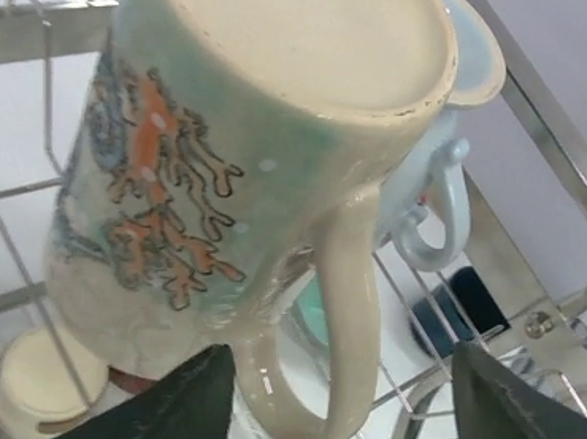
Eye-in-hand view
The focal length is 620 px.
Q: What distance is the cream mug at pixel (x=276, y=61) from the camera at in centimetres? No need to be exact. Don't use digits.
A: twelve centimetres
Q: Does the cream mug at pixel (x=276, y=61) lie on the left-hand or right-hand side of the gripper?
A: left
